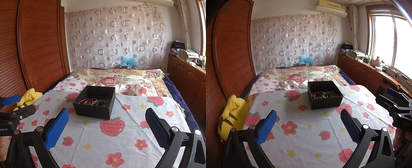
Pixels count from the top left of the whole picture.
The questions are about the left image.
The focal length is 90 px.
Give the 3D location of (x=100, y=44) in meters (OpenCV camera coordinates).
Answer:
(-0.056, -0.894, 2.007)

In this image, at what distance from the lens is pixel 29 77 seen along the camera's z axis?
2.509 feet

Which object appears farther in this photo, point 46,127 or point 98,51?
point 98,51

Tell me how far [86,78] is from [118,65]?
1.10 meters

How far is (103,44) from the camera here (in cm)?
199.5

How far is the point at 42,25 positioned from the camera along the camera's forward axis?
79.9 cm

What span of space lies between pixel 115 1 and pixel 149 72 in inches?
68.11

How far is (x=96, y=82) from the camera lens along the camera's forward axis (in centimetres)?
117.6

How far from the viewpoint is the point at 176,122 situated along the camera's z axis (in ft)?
0.76

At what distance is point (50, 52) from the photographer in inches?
41.45

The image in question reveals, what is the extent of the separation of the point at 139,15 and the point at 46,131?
2244 mm

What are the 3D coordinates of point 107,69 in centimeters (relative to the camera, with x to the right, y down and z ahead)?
(7.1, -23.3, 153.0)

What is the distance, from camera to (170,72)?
67.35 inches

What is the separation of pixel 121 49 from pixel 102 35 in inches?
21.01

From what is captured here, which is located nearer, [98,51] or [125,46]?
[125,46]

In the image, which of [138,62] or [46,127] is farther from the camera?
[138,62]

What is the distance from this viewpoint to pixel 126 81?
1154mm
